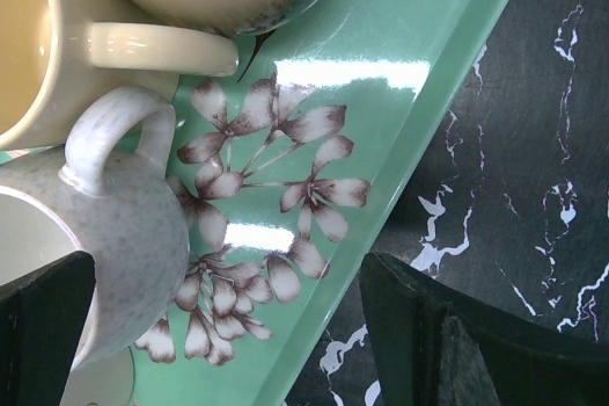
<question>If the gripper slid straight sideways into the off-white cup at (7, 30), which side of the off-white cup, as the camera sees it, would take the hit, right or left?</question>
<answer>Right</answer>
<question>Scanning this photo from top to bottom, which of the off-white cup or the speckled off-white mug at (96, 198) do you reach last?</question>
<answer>The speckled off-white mug</answer>
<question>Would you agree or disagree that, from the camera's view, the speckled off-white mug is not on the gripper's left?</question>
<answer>Disagree</answer>
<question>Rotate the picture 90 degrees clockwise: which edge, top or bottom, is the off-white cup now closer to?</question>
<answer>Top</answer>
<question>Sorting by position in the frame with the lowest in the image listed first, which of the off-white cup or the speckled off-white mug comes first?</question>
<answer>The speckled off-white mug</answer>
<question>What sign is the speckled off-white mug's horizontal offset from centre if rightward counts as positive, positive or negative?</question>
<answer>Negative</answer>
